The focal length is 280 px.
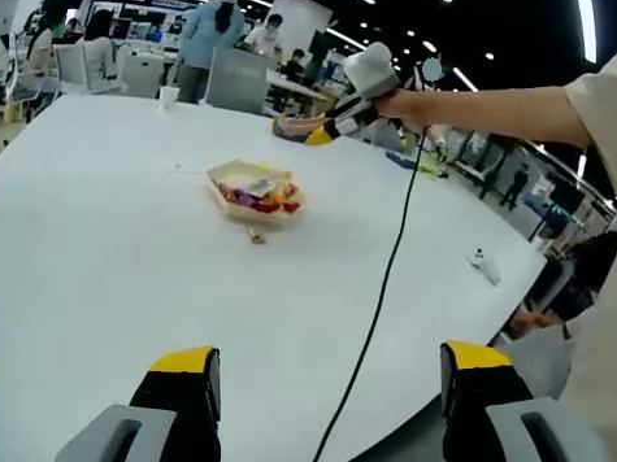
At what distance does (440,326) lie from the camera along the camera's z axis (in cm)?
43.9

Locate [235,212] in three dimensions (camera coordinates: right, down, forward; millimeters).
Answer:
(-126, -32, 465)

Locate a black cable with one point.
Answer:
(385,279)

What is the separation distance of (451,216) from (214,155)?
917 mm

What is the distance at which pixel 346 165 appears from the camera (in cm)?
99.3

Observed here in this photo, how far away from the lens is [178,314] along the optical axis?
0.288 metres

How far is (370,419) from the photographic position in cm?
25.8

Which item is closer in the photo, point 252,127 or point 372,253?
point 372,253

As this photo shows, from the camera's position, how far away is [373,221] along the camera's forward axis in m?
0.686

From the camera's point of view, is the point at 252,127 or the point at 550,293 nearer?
the point at 252,127

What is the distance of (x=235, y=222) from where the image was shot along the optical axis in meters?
0.473

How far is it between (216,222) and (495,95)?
0.478 m

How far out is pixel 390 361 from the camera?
1.119 ft

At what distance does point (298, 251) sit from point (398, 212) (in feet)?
1.485

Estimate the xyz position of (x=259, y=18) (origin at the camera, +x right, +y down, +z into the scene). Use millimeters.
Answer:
(-1271, -5028, 5062)

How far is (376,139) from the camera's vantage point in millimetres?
1653

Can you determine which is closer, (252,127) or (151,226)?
(151,226)

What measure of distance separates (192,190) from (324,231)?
0.904 ft
